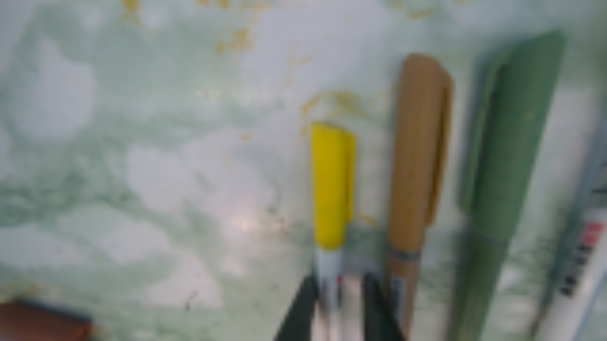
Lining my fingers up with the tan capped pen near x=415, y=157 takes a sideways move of 1.0 inches right.
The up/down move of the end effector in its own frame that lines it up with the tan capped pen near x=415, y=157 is 2.2 inches up.
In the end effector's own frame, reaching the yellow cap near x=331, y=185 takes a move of 0.0 inches left, 1.8 inches up and 0.1 inches forward.
